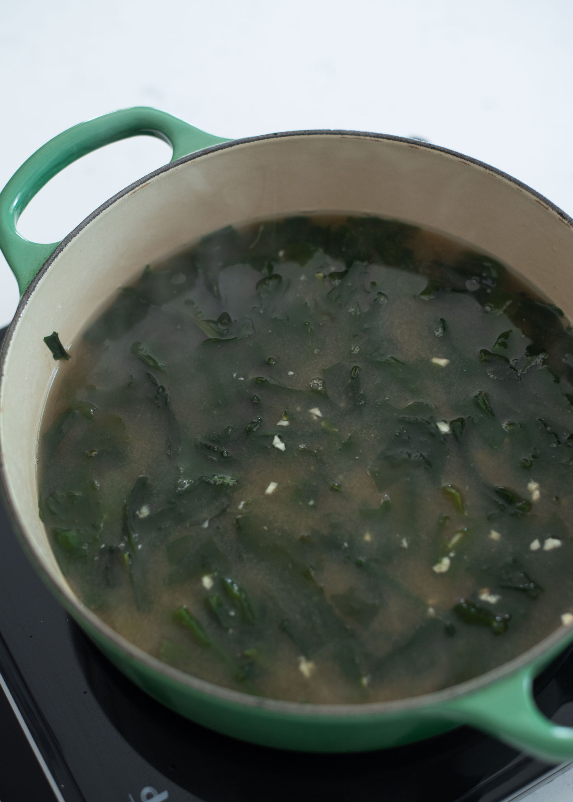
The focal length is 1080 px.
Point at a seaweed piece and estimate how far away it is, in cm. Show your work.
Position in the image: (481, 616)
Edge pixels: (454, 606), (507, 625)
Span in pixels = √((507 − 454)² + (625 − 606)²) = 56 px
True span ≈ 2.3 cm
Distance from the camera = focal length × true span / span in pixels = 1080 × 2.3 / 56 = 44.4 cm
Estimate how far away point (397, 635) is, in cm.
44.1
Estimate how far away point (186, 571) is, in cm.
45.9
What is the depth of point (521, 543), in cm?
46.3
